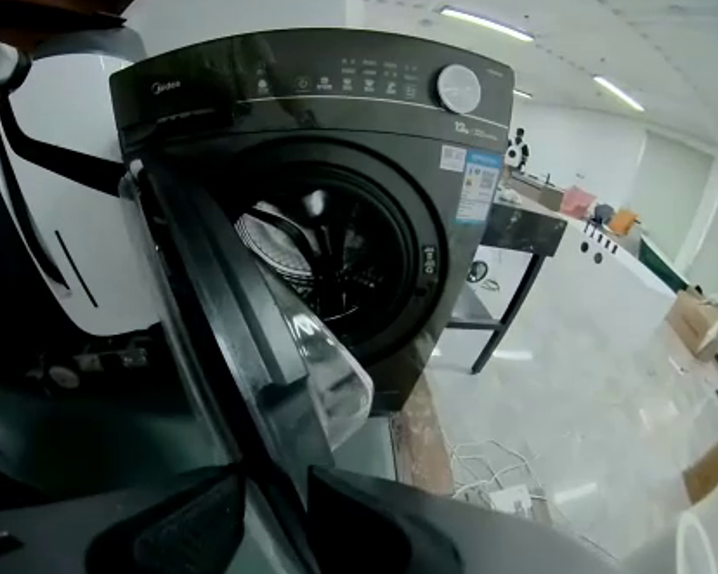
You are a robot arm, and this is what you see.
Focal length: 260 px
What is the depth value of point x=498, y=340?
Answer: 124.0 centimetres.
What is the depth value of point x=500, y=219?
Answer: 88.1 centimetres.
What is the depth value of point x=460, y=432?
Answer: 105.3 centimetres.
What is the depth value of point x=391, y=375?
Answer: 63.4 centimetres.
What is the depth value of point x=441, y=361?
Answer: 140.1 centimetres.
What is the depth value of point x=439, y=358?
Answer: 141.8 centimetres.
